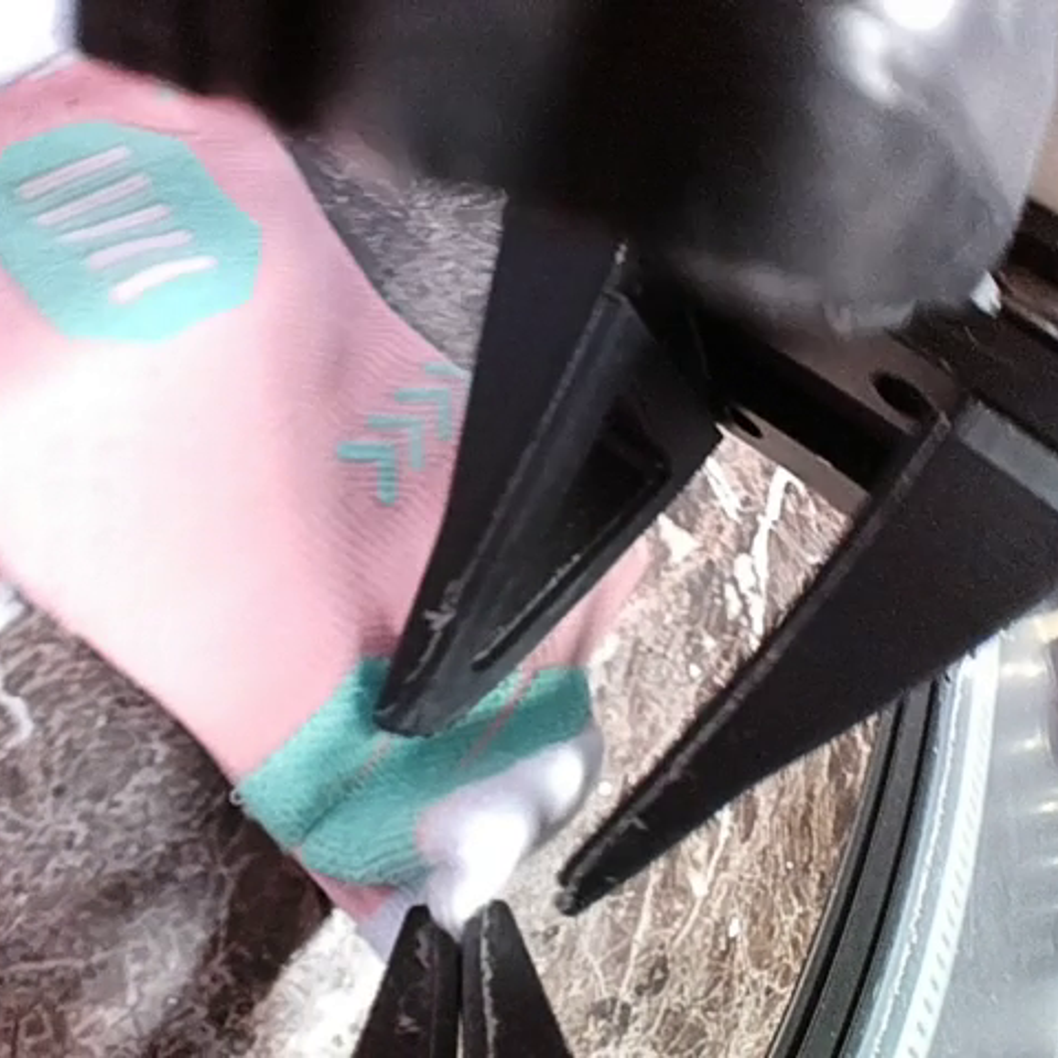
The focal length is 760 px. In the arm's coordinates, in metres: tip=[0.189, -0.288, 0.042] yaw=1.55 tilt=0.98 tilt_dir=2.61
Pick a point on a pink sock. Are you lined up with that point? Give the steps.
Pink sock: at (91, 303)
Spot straight below the gripper: (336, 906)
Error right in the picture ≈ -0.056 m
Error up in the picture ≈ 0.089 m
Picture right, in the arm's axes = (cos(yaw), sin(yaw)) = (cos(1.55), sin(1.55)) = (0.021, 1.000)
Picture up, in the arm's axes = (-sin(yaw), cos(yaw)) = (-1.000, 0.021)
Move = error right * picture right + error up * picture up = -0.056 * (0.021, 1.000) + 0.089 * (-1.000, 0.021) = (-0.090, -0.054) m
New position = tip + move = (0.189, -0.288) + (-0.090, -0.054) = (0.099, -0.342) m
Distance to move = sqrt((-0.090)^2 + (-0.054)^2) = 0.105 m
Lined up (within 0.02 m)? 0.105 >= 0.02, so no
